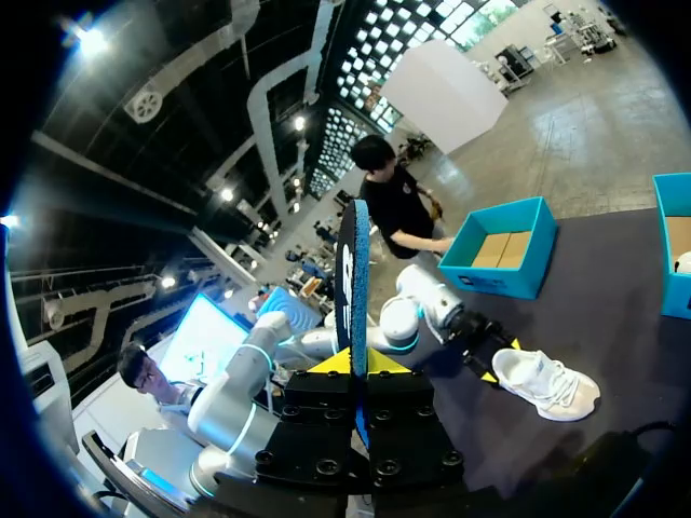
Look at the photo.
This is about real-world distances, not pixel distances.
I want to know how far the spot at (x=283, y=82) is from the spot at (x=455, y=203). Roughly 5.23 m
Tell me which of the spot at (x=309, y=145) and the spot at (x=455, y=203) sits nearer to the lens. The spot at (x=455, y=203)
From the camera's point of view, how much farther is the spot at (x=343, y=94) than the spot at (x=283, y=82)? Roughly 1.62 m
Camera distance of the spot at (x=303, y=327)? Roughly 3.27 m
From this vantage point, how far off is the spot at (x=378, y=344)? Roughly 0.59 m
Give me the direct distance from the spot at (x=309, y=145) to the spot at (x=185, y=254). Roughly 5.60 m
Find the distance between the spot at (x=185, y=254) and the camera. Roughly 5.42 m
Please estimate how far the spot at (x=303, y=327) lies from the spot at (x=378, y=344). Roughly 2.91 m
